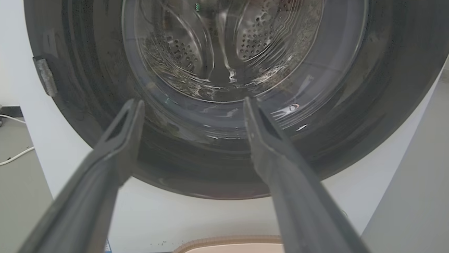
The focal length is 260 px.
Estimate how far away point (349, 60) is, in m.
0.353
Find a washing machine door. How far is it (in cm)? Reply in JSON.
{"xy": [409, 39], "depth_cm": 30.5}
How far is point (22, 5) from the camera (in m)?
0.290
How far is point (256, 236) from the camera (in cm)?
43.7
